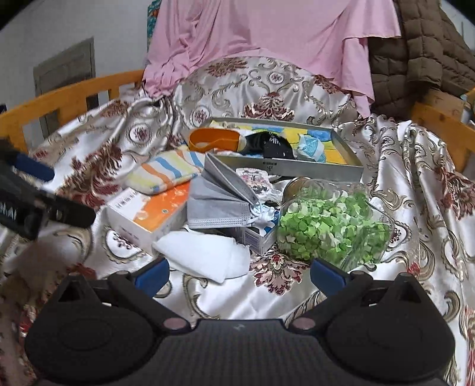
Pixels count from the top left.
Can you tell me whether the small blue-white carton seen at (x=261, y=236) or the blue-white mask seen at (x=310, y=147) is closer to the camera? small blue-white carton
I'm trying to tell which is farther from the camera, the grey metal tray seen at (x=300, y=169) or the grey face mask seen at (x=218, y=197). grey metal tray
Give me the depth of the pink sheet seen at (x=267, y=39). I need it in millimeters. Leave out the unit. 819
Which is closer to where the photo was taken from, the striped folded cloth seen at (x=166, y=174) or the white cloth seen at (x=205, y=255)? white cloth
